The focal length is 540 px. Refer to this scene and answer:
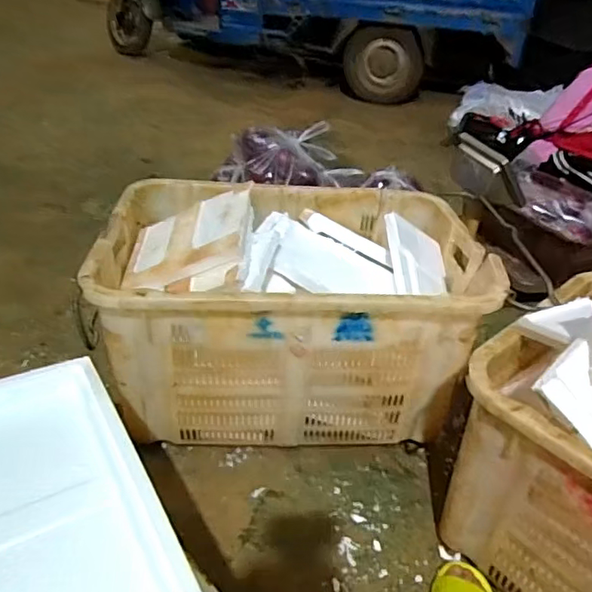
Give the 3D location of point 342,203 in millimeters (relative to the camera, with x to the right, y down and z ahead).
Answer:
(102, -204, 1210)

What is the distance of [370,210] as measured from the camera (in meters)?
1.220

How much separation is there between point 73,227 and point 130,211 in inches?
27.85

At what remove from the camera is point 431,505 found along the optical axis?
37.93 inches

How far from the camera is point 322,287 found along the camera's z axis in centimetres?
100.6

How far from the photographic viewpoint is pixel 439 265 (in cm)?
107.7

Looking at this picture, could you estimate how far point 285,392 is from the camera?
93.7cm

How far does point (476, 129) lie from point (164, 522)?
2.265 m

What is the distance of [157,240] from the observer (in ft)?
3.344

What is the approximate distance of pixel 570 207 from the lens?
1.596m

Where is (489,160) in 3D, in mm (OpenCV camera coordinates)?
(475, -334, 1349)

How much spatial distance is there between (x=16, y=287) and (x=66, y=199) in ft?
1.906

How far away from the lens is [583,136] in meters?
1.920

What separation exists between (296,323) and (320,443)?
0.991ft

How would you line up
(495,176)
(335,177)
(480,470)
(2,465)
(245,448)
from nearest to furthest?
(2,465) → (480,470) → (245,448) → (495,176) → (335,177)

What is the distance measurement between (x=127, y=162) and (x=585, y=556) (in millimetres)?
1940

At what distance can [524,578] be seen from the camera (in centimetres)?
77.1

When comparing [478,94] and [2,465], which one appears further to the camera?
[478,94]

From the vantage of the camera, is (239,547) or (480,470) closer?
(480,470)

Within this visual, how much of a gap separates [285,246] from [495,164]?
62.6 cm

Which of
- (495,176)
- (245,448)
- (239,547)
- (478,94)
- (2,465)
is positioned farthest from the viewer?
(478,94)

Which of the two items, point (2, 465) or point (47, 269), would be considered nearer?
point (2, 465)

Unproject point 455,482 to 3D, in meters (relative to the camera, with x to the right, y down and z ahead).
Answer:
(0.243, 0.284, 0.821)
